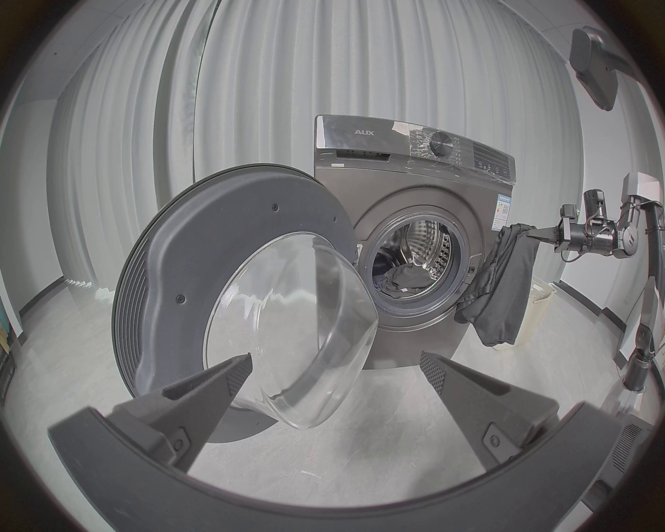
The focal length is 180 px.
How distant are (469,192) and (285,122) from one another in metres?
0.866

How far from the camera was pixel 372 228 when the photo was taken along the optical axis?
439mm

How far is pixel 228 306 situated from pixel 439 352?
2.568ft

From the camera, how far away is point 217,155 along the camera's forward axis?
0.740m

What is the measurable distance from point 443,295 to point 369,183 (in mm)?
417

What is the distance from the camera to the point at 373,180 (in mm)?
381

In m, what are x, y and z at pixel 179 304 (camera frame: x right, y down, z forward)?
(-0.126, 0.033, 0.119)

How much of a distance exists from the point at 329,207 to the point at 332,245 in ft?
0.227

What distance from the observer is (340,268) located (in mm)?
271

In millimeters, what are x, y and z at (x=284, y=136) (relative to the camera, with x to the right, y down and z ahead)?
(-238, -645, 762)

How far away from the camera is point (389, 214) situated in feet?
1.390

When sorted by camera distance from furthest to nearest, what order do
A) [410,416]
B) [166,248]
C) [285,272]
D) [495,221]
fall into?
1. [410,416]
2. [495,221]
3. [285,272]
4. [166,248]

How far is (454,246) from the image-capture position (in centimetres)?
47.3

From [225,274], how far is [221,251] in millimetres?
22

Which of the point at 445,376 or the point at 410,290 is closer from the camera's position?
the point at 445,376

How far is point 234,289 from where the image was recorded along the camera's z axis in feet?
0.536

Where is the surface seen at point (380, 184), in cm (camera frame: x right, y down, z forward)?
(11.0, -18.5, 38.4)

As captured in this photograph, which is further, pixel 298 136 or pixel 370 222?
pixel 298 136

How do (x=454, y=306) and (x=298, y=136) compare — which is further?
(x=298, y=136)

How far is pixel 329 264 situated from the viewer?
25.7 centimetres

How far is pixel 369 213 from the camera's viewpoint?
421 millimetres

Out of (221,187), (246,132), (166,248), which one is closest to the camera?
(166,248)

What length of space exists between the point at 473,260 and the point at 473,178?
24.9 cm
